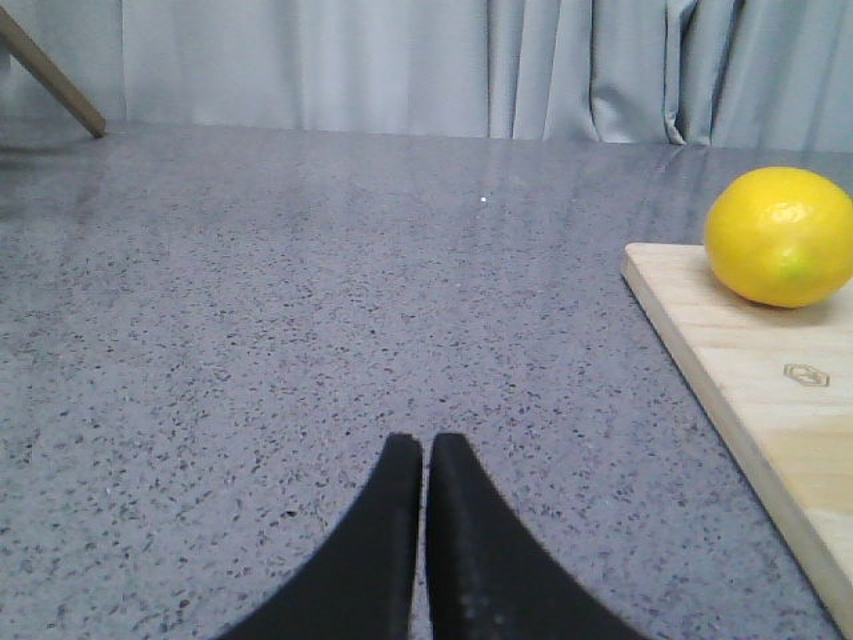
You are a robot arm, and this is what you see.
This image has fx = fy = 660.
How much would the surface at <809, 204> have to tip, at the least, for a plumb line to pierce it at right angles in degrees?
25
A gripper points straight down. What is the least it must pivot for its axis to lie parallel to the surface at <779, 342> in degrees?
89
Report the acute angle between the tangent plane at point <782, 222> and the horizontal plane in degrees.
45
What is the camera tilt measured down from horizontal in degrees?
29
